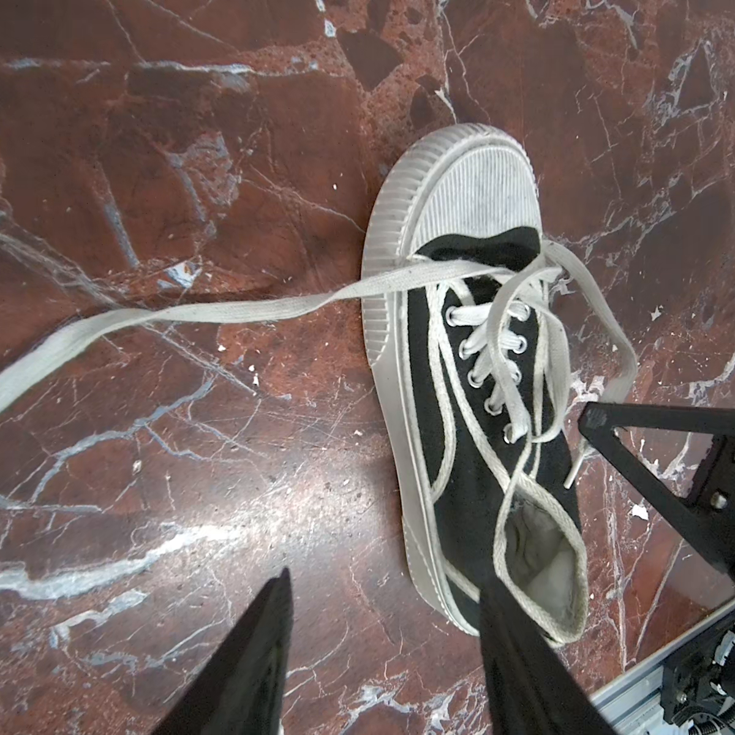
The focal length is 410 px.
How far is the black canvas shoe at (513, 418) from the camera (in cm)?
17.8
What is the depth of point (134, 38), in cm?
15.5
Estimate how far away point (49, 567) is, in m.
0.168
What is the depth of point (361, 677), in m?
0.247
